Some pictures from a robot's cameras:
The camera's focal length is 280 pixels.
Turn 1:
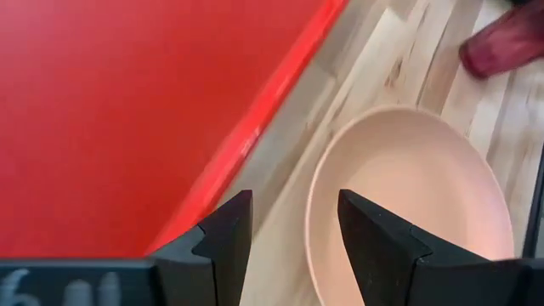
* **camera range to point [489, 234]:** 12.3 inches.
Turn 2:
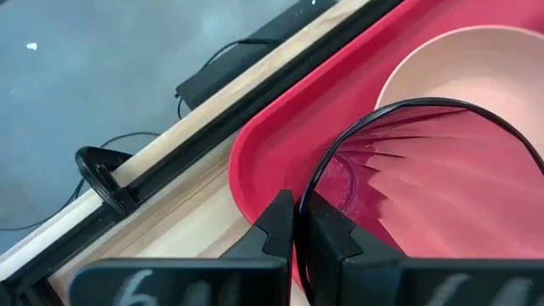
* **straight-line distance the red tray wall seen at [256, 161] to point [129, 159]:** 5.2 inches.
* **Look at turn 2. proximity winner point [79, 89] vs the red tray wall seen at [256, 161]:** The red tray wall seen at [256, 161].
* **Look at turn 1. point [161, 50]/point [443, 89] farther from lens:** Point [443, 89].
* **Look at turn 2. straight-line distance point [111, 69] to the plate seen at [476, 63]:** 52.0 inches.
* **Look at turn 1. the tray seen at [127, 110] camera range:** 8.9 inches.
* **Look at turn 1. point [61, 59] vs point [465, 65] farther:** Point [465, 65].
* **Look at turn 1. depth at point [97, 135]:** 8.5 inches.
